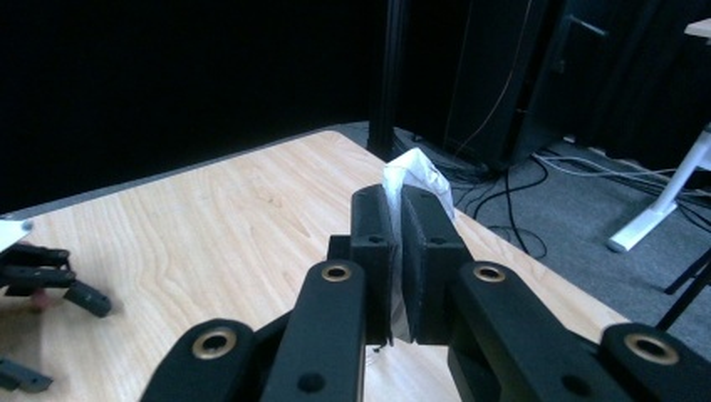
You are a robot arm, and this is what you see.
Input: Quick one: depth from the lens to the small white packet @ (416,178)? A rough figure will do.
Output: 5 inches.
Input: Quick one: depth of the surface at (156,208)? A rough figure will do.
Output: 19 inches.
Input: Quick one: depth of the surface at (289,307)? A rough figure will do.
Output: 14 inches.
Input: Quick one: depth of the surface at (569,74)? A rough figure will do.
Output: 60 inches.
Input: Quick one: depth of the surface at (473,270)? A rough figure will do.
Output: 3 inches.
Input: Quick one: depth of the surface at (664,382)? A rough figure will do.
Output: 2 inches.
